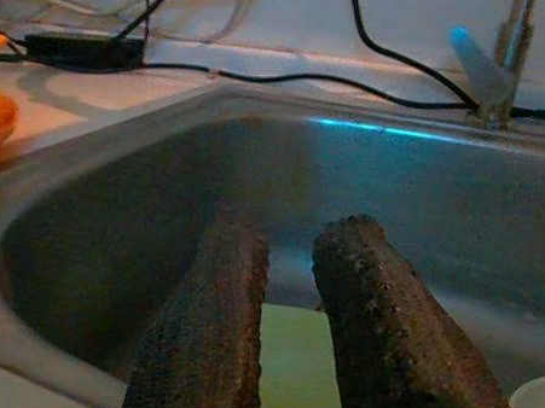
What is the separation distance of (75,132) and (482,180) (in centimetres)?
33.1

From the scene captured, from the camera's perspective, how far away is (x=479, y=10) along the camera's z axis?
0.443 m

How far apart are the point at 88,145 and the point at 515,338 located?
38.1 cm

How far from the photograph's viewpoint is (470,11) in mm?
446

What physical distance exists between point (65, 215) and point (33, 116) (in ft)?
0.472

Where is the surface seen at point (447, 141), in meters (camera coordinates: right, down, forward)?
(0.151, -0.054, 0.417)

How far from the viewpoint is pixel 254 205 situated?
459 mm

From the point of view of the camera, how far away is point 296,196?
460mm

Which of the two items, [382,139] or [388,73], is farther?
[388,73]

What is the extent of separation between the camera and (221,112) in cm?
43.3

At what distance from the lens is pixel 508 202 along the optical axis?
41.0 cm

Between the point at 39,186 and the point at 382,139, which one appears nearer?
the point at 39,186

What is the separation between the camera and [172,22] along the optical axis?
56.6cm

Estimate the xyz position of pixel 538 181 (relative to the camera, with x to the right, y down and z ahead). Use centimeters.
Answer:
(21.8, -1.8, 39.7)

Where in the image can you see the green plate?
[294, 384]

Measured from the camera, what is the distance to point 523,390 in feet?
1.124

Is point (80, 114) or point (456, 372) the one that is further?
point (80, 114)
